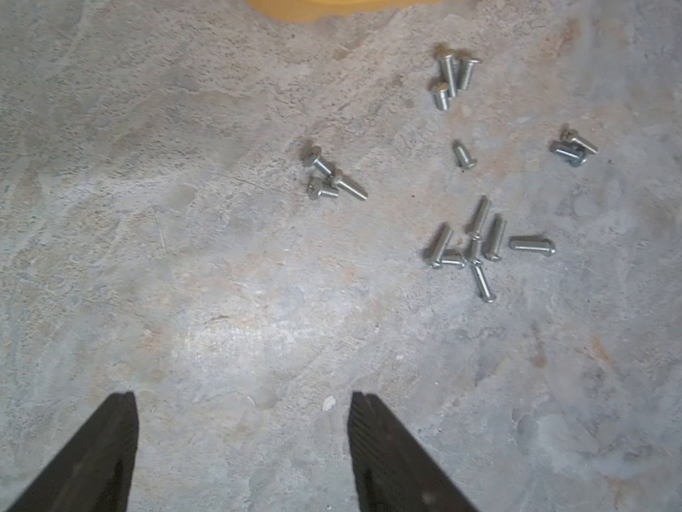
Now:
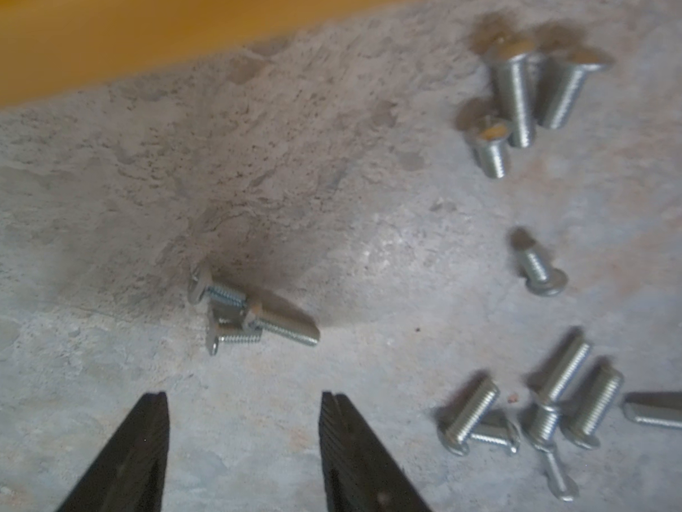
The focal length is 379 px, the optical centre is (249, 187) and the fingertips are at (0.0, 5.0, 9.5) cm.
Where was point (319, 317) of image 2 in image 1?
[366, 187]
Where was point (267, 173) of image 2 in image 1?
[345, 104]
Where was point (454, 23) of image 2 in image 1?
[424, 44]
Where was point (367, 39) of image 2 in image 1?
[391, 47]
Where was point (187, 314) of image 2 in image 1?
[297, 184]
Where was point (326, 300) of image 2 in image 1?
[369, 177]
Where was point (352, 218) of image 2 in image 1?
[383, 131]
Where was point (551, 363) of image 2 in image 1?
[475, 217]
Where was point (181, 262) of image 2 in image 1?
[298, 151]
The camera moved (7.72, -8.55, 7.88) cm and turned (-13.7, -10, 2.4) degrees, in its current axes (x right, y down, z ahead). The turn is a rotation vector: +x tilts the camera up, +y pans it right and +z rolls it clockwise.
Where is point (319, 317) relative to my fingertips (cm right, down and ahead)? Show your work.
Same point in image 1: (366, 187)
Lens distortion: small
Without the rotation = (366, 187) rotated by (13.7, 10, -2.4) degrees = (447, 84)
Parallax in y = 84 − 317 = -233 px
Pixels from centre = 84 − 187 = -103 px
Depth = (focal length × move down − pixels from centre × move ahead) ÷ parallax = (379 × (-8.55) − (-103) × 7.88) ÷ (-233) = (-3240.45 − (-811.64)) ÷ (-233) = -2428.81 ÷ (-233) = 10.4 cm
Right of the camera ≈ 1.9 cm
Down from the camera ≈ 3.3 cm
Offset = (right, down, depth) − fingertips = (1.9, 3.3, 10.4) − (0.0, 5.0, 9.5) = (1.9, -1.7, 0.9) cm
Is that point where the fingertips would close? no
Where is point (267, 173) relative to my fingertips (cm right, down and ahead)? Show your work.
Same point in image 1: (345, 104)
Lens distortion: small
Without the rotation = (345, 104) rotated by (13.7, 10, -2.4) degrees = (426, -14)
Parallax in y = -14 − 173 = -187 px
Pixels from centre = -14 − 187 = -201 px
Depth = (focal length × move down − pixels from centre × move ahead) ÷ parallax = (379 × (-8.55) − (-201) × 7.88) ÷ (-187) = (-3240.45 − (-1583.88)) ÷ (-187) = -1656.57 ÷ (-187) = 8.9 cm
Right of the camera = (x − centre x) × depth ÷ focal length = (267 − 249) × 8.9 ÷ 379 = 0.4 cm
Down from the camera = (y − centre y) × depth ÷ focal length = (173 − 187) × 8.9 ÷ 379 = -0.3 cm
Offset = (right, down, depth) − fingertips = (0.4, -0.3, 8.9) − (0.0, 5.0, 9.5) = (0.4, -5.3, -0.6) cm
Is that point where the fingertips would close? no
